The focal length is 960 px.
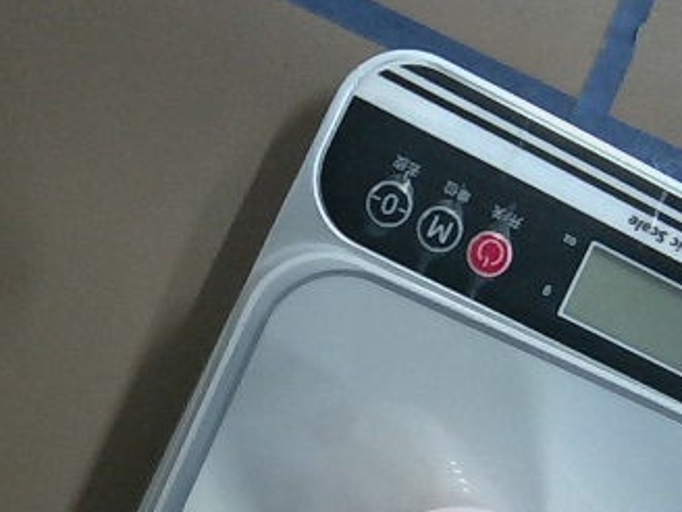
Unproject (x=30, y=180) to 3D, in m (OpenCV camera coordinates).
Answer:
(-0.081, -0.020, 0.249)

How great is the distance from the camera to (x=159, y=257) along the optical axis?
0.255 metres

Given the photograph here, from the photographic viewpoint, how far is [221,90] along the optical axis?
256mm

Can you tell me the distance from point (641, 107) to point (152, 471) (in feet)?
0.553

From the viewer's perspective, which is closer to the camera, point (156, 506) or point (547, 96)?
point (156, 506)

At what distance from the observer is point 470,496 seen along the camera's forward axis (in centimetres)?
24.5

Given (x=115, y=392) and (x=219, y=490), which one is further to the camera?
(x=115, y=392)

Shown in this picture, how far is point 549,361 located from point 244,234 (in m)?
0.086

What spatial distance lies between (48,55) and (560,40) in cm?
13.8

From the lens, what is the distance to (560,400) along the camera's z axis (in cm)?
24.7

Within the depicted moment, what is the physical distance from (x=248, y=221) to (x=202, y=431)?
0.193 ft

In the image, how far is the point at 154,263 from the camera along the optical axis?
25.5 centimetres

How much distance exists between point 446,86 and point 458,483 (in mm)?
100

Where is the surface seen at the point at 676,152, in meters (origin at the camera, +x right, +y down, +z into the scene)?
(0.095, -0.029, 0.278)

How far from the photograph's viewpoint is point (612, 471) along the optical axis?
248 mm

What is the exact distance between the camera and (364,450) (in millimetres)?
240

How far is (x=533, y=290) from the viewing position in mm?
250

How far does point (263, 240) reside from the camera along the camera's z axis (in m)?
0.260

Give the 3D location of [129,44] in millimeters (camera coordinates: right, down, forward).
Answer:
(-55, -55, 251)

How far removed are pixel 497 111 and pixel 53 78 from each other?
0.115 meters

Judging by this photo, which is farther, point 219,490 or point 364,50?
point 364,50
